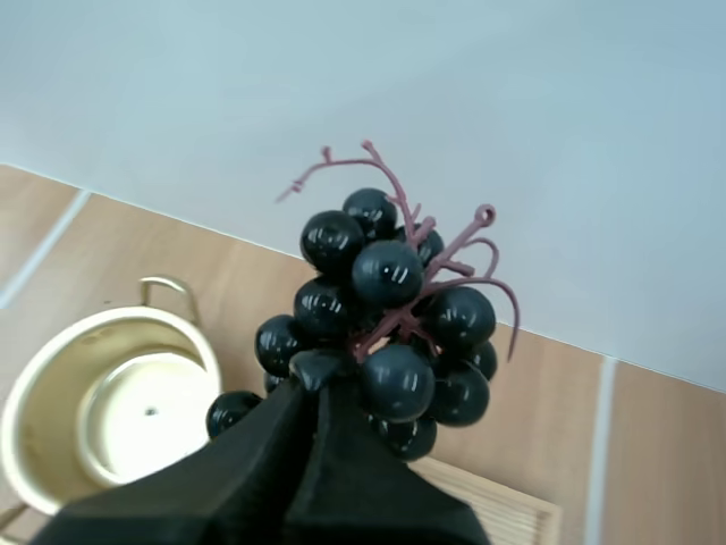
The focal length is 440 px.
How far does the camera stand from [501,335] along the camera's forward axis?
445 mm

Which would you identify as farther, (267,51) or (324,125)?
(324,125)

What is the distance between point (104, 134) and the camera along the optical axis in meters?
0.395

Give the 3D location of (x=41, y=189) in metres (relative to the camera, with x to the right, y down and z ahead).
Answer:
(-0.395, -0.107, 0.529)

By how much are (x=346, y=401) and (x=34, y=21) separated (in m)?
0.351

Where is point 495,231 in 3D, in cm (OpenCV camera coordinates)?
(9.5, -3.4, 32.5)

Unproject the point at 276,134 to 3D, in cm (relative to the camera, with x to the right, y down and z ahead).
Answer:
(-6.4, -10.2, 31.3)

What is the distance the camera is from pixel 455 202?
0.311 meters

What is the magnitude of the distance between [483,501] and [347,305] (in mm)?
316

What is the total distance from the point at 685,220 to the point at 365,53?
0.675ft

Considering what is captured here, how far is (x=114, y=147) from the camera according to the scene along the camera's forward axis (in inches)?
16.17

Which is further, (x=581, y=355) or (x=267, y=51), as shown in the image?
(x=581, y=355)

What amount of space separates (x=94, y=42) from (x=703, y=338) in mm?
505

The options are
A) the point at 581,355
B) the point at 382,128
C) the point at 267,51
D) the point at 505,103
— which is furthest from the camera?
the point at 581,355

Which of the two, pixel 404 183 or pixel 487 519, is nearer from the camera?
pixel 404 183

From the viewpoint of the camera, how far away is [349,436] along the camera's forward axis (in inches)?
3.18

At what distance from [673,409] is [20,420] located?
0.564 meters

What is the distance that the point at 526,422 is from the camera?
406 mm

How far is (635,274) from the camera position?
0.311 metres

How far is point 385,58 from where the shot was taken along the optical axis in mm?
228

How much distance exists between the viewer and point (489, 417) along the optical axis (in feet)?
1.342

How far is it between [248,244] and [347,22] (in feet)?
1.041

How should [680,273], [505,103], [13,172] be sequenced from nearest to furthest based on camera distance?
[505,103]
[680,273]
[13,172]
